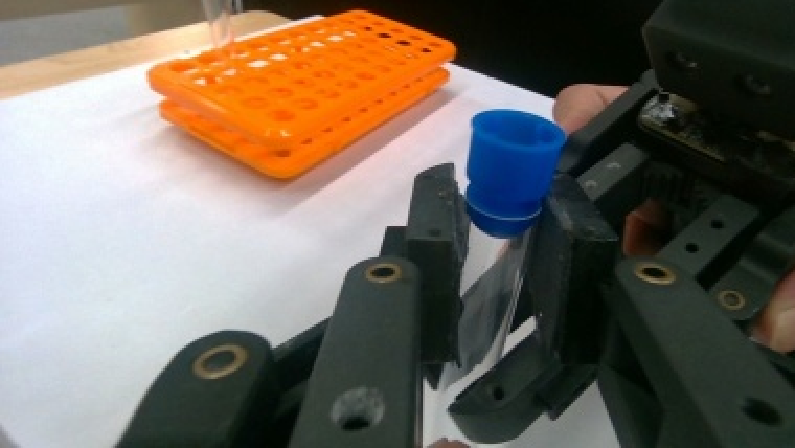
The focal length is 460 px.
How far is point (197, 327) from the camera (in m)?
0.215
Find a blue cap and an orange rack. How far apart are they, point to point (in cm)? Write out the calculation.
Blue cap: pixel (513, 168), depth ≈ 8.2 cm
Orange rack: pixel (279, 97), depth ≈ 31.1 cm
Gap across the image ≈ 14.0 cm
Depth gap = 31.1 - 8.2 = 22.9 cm
Total distance = √(gap across the image² + depth gap²) = √(14.0² + 22.9²) = 26.8 cm
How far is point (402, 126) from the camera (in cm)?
40.1
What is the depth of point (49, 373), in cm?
18.8
